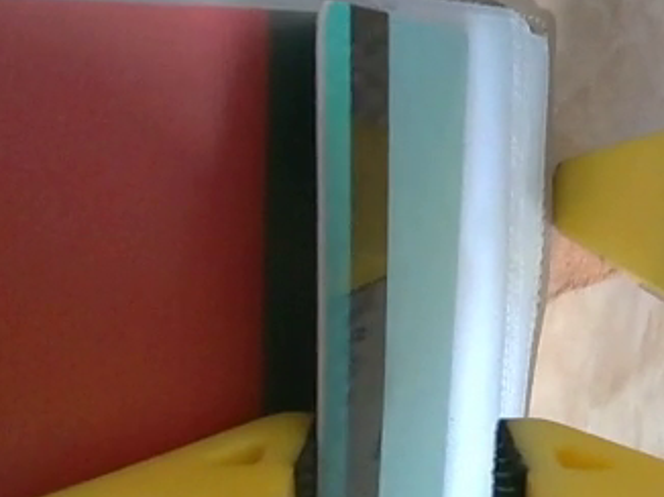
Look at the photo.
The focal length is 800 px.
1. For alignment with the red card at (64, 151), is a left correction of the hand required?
Yes.
